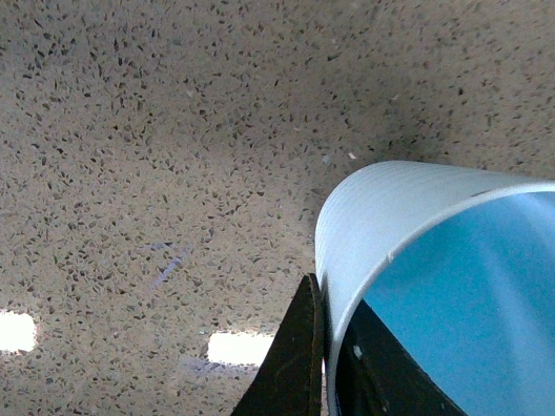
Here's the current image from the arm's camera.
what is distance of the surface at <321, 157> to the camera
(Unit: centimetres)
16.6 centimeters
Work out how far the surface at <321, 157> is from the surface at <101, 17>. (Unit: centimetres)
9.6 centimeters
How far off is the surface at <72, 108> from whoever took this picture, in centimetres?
15.5 centimeters
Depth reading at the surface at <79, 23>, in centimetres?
15.1 centimeters
